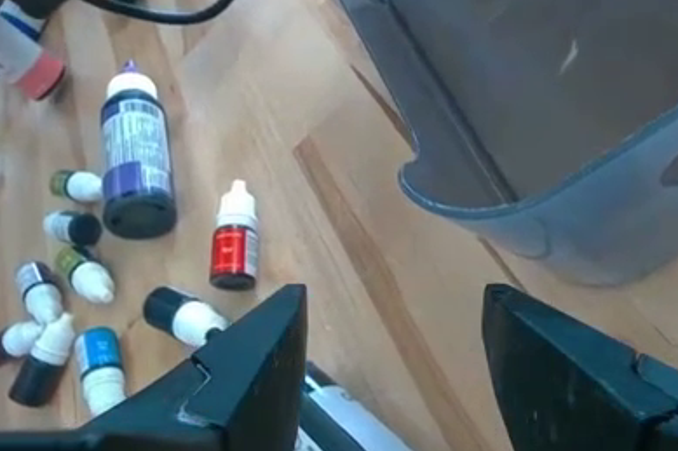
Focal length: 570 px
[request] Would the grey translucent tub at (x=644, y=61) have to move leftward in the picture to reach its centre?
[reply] Yes.
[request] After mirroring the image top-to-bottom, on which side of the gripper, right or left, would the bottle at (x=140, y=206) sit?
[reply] Left.
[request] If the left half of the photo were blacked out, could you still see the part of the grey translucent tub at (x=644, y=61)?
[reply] Yes.
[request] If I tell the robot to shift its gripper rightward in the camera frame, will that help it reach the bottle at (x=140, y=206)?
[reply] No.
